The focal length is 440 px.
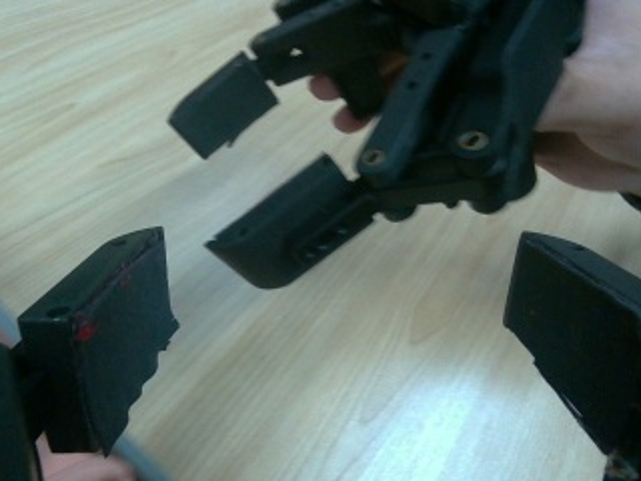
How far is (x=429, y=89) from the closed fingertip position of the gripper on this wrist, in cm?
5.5

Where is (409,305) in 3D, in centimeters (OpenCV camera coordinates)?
(5.6, 4.1, 27.8)

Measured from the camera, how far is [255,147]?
1.048ft

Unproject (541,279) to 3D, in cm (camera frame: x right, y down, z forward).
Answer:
(4.4, 0.8, 8.8)

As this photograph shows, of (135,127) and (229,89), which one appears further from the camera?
(135,127)

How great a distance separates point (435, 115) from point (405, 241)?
18.7cm

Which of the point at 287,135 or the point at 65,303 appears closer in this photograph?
the point at 65,303

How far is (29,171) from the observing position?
10.33 inches

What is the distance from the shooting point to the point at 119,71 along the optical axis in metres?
0.329

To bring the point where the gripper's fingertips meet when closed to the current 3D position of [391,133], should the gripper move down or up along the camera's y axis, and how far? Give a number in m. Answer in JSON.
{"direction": "up", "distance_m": 0.035}

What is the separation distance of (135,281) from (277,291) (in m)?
0.183

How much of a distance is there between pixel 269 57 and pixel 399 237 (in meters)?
0.174

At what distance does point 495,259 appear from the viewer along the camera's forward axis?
0.317m

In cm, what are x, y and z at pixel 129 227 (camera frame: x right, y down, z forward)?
(-11.7, -0.8, 25.9)

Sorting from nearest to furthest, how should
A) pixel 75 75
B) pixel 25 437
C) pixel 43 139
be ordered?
1. pixel 25 437
2. pixel 43 139
3. pixel 75 75

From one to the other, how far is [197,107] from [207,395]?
14.2cm

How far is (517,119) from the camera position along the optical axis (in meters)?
0.116

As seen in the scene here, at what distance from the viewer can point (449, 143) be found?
0.110 meters

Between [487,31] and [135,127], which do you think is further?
[135,127]

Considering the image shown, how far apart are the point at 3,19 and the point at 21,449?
40.9 cm

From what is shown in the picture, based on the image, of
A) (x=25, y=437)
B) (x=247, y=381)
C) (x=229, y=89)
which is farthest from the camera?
(x=247, y=381)

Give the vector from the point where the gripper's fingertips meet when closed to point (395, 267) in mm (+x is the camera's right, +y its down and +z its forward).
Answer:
(46, 10, 178)

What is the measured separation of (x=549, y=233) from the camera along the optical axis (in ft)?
1.135

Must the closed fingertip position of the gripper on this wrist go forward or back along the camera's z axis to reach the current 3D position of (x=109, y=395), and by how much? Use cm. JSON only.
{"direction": "back", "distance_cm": 4.5}

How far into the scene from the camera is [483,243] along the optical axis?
323 mm

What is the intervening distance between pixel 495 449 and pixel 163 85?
33.3 centimetres

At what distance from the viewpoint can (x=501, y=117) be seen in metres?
0.110
